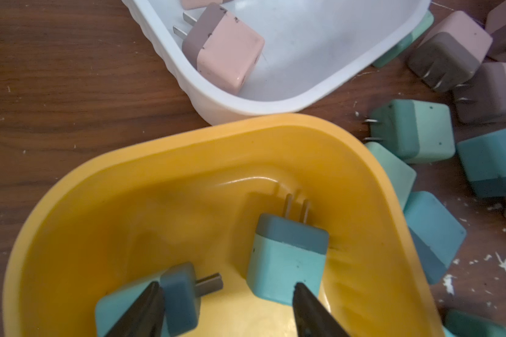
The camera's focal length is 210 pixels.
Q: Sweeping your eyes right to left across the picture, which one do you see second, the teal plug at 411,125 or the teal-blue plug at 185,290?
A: The teal-blue plug
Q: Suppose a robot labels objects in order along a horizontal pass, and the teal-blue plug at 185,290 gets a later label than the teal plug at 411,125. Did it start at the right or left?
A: Right
